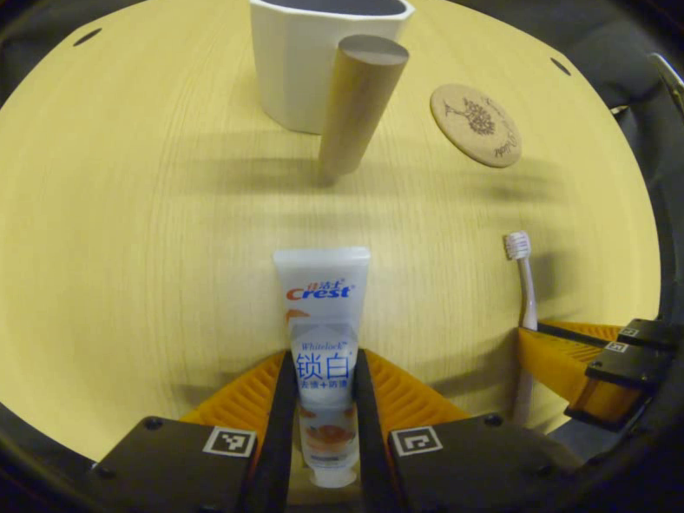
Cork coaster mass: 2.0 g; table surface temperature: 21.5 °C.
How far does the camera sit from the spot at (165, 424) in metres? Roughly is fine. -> 0.06 meters
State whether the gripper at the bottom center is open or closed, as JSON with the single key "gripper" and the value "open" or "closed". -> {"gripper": "closed"}
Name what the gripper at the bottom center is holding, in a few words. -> A tube of Crest toothpaste
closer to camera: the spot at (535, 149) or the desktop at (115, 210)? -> the desktop at (115, 210)
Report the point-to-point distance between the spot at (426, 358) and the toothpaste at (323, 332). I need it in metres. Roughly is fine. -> 0.08 meters
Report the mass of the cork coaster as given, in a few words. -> 2.0 g
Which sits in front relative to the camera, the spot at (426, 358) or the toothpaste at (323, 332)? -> the toothpaste at (323, 332)
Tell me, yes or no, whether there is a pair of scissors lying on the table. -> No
